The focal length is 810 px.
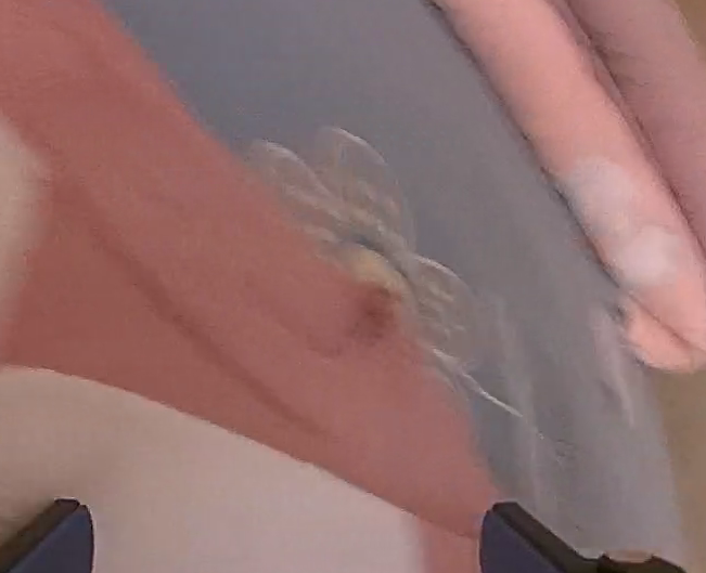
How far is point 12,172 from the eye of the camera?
0.172 m

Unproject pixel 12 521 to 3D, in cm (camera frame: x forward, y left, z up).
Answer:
(14.0, 6.5, -4.5)

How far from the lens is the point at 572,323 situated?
653mm

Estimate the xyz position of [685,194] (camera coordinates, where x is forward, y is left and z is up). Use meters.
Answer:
(0.837, -0.368, 0.103)

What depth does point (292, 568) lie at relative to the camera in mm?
209

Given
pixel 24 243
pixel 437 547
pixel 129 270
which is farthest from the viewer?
pixel 437 547

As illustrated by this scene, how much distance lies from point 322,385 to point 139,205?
3.57 inches

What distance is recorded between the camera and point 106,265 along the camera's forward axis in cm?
19.1

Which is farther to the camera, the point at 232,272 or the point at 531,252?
the point at 531,252

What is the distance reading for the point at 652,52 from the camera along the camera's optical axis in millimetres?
717

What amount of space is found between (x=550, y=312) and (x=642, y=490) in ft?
0.734

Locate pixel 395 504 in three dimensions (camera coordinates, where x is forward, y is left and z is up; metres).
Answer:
(0.272, -0.015, -0.075)

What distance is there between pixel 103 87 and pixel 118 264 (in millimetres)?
54

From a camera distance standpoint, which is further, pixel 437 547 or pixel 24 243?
pixel 437 547

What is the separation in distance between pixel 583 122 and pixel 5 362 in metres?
0.683

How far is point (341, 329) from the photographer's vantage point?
0.293 metres

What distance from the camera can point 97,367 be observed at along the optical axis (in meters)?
0.177

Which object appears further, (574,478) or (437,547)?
(574,478)

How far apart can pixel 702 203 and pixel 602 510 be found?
1.473ft

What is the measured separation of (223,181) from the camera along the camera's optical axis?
0.844ft

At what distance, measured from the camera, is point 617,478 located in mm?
617

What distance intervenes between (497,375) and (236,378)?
243 millimetres

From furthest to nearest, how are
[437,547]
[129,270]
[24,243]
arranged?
[437,547]
[129,270]
[24,243]
